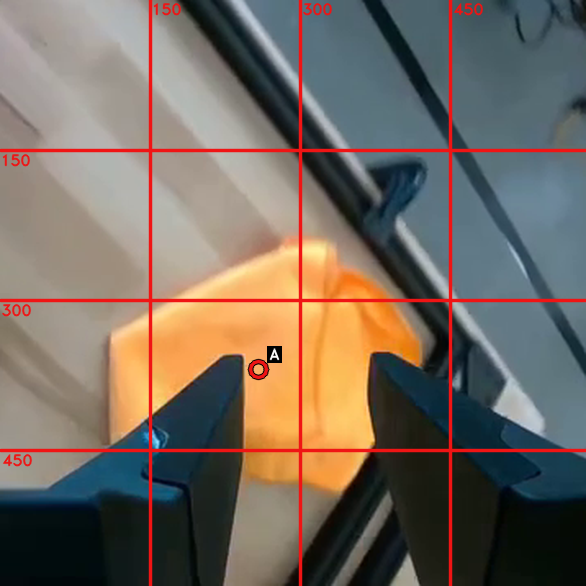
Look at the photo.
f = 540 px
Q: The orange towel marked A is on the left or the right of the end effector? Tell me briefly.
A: It's left for the orange towel marked A.
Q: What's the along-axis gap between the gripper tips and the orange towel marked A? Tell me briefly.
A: Something like 207 mm.
